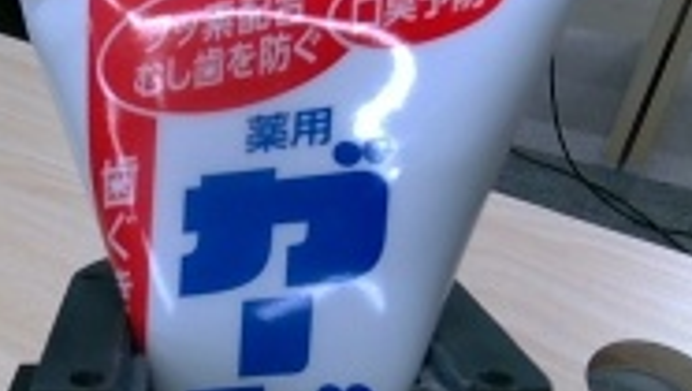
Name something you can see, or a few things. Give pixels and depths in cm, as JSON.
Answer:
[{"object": "tube", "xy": [292, 288], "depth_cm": 7.8}]

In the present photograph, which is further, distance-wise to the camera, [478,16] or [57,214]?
[57,214]

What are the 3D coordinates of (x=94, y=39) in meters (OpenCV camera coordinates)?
(-0.023, -0.014, 0.071)

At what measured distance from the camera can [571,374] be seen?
32.8 cm

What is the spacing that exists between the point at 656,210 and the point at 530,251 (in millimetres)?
1247

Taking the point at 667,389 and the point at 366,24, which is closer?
the point at 366,24

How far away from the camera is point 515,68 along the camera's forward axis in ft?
0.251

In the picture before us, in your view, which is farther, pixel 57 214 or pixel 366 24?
pixel 57 214

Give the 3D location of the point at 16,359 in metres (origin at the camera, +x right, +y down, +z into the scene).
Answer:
(-0.132, 0.065, 0.303)

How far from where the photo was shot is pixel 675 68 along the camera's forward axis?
1444 millimetres

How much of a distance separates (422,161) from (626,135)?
5.073 feet

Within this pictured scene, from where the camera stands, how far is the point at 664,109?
4.933 ft

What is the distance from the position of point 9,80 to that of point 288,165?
1.447 feet

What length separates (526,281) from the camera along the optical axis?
367 millimetres

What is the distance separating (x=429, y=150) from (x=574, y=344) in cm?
28.3

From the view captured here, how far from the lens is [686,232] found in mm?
1505

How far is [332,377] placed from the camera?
8.1 centimetres

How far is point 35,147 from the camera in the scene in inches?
16.32
